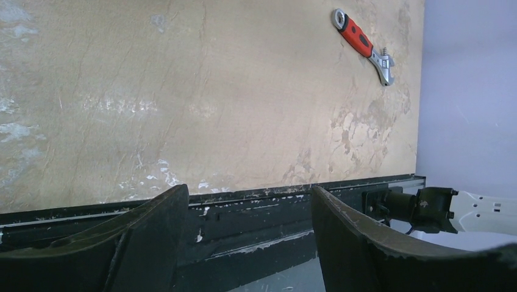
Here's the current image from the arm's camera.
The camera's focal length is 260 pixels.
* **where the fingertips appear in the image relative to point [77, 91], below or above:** Below.
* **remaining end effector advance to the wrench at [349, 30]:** 39.6 cm.
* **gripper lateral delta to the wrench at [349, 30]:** Right 16.6 cm.
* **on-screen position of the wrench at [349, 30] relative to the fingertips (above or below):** Above.
